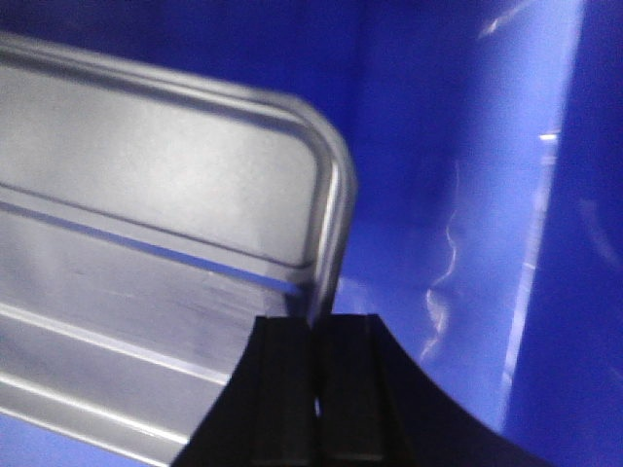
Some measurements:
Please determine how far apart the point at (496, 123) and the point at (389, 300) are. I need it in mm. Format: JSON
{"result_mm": 103}
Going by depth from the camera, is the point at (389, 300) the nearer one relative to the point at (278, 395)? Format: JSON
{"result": false}
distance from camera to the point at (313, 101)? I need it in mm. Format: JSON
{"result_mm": 254}
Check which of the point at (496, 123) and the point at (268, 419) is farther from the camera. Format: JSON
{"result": "point at (496, 123)"}
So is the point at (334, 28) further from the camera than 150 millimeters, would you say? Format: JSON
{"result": true}
